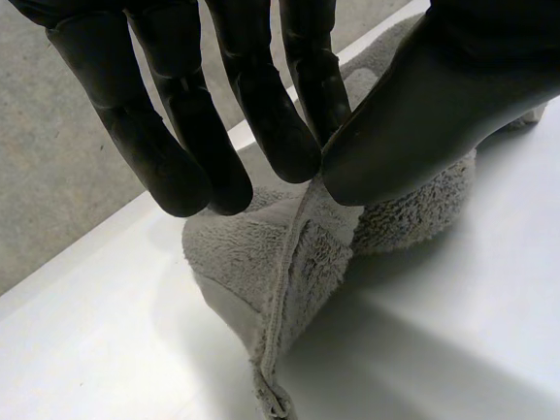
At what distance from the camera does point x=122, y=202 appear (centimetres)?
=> 67.0 centimetres
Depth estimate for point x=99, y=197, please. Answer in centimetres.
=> 65.4 centimetres
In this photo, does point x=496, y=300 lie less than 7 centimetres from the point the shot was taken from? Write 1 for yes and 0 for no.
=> 0
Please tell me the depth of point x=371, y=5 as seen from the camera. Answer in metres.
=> 0.851 metres
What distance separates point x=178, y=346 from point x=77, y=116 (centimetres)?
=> 52.4 centimetres
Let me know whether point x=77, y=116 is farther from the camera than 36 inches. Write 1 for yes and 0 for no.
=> 0
